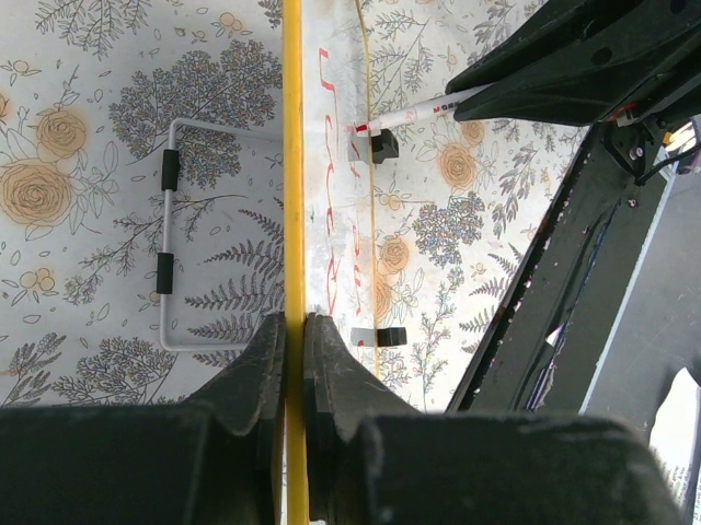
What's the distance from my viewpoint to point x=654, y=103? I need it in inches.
It's roughly 9.9 in from the lens.
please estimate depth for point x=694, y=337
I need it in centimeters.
It's 58.0 cm away.
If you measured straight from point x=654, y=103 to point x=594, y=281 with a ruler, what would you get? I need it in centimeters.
Approximately 28.0 cm.
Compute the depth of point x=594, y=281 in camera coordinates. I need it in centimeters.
I'd estimate 49.7 cm.
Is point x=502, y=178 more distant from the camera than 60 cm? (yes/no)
No
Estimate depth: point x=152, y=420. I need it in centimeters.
Estimated at 3.3 cm.
